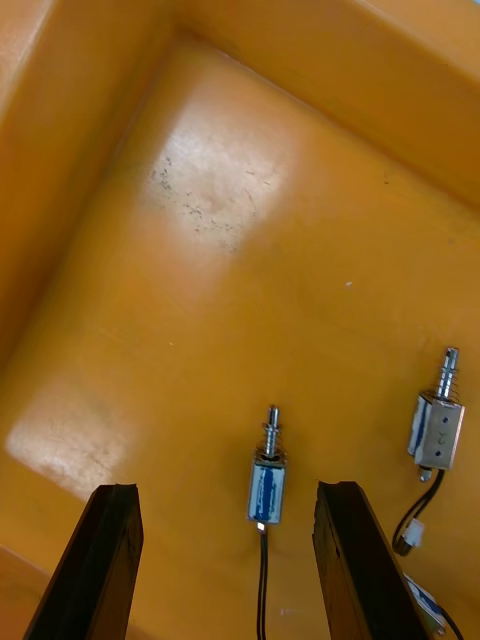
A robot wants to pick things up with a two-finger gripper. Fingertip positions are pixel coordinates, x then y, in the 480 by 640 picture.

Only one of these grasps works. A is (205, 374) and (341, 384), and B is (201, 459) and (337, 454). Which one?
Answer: B

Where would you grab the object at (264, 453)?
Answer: [[230, 457], [308, 468]]

